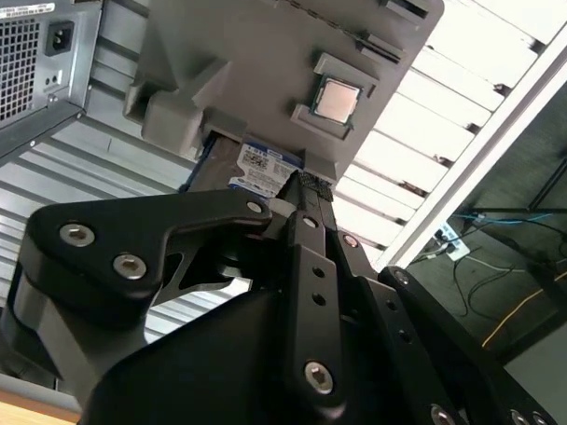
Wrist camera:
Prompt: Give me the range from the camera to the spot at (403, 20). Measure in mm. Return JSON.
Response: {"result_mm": 298}

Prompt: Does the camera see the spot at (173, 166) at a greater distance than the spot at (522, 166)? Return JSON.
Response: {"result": false}

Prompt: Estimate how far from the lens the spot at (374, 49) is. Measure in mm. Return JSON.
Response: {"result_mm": 293}

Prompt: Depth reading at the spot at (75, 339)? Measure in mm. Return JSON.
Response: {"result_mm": 64}

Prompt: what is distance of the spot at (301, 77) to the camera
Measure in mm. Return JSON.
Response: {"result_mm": 328}

